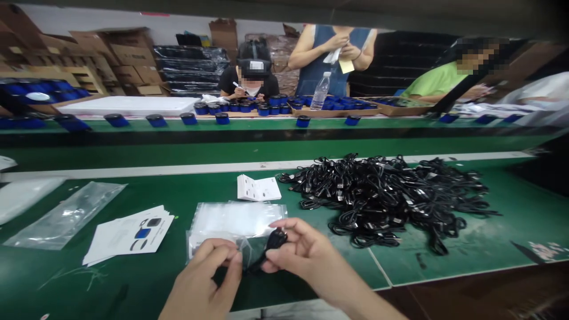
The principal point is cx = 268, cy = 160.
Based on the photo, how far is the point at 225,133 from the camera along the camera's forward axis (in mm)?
923

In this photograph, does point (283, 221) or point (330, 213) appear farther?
point (330, 213)

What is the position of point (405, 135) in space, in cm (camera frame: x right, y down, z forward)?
(103.9, -24.9, 105.3)

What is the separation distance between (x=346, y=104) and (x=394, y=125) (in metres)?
0.324

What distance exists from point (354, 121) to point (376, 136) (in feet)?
1.862

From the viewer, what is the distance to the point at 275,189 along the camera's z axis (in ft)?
1.087

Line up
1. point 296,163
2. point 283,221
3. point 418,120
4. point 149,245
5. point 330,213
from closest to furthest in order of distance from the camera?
point 283,221 → point 149,245 → point 330,213 → point 296,163 → point 418,120

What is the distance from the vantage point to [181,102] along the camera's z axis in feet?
2.474

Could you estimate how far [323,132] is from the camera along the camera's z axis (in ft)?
3.460

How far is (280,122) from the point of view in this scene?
2.253ft

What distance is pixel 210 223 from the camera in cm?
25.5

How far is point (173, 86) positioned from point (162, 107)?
7.365 ft

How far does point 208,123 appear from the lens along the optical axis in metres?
0.686

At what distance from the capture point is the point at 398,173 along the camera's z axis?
0.297m

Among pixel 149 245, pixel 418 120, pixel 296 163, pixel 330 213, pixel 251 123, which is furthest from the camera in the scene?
pixel 418 120

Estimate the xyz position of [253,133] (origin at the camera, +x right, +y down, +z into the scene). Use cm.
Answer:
(-11.6, -26.1, 103.2)

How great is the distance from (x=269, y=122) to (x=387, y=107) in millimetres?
661

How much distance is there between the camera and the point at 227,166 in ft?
1.304

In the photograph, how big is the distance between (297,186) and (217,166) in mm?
229

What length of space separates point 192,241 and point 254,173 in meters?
0.224

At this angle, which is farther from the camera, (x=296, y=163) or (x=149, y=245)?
(x=296, y=163)

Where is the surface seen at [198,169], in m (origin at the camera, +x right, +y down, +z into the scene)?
(-0.189, 0.034, 0.373)

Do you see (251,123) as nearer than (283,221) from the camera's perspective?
No
